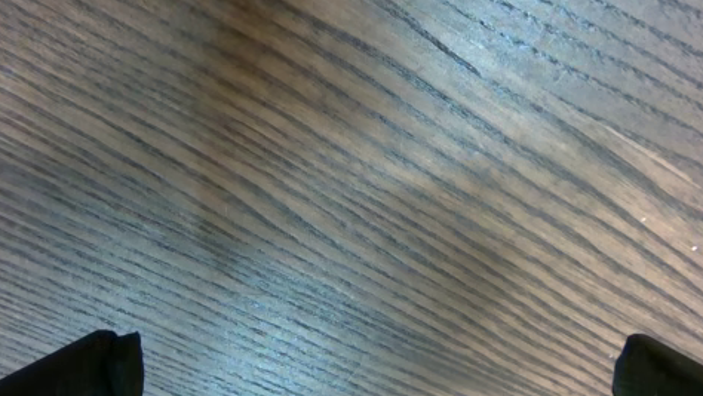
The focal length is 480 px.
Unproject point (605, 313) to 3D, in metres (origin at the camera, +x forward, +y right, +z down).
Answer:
(0.138, 0.074, 0.034)

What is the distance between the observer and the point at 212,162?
0.12m

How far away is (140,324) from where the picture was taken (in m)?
0.13

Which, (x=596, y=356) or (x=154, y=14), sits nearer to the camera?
(x=154, y=14)

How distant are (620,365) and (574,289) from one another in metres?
0.05

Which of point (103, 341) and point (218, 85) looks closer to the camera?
point (103, 341)

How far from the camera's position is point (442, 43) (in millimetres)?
113

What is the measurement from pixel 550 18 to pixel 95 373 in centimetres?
12.3

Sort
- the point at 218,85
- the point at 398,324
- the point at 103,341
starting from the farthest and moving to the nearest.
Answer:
1. the point at 398,324
2. the point at 218,85
3. the point at 103,341

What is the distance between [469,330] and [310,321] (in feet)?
0.15

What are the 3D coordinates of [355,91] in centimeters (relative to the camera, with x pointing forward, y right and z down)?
(11.5, 0.1, -2.6)

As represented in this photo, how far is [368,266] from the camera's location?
5.08 inches

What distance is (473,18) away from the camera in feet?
0.36

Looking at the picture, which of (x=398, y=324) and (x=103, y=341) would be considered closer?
(x=103, y=341)

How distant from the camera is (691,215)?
130 mm

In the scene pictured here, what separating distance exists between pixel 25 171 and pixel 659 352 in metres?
0.14

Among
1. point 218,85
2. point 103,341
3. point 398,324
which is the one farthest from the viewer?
point 398,324

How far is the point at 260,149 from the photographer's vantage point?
118 millimetres

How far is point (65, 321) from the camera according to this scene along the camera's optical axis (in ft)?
0.42

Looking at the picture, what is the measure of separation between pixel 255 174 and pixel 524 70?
7.0 cm

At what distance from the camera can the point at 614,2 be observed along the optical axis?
4.39 inches

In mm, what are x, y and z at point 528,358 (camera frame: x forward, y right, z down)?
(141, 52, 47)

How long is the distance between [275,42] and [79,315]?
8.8 cm
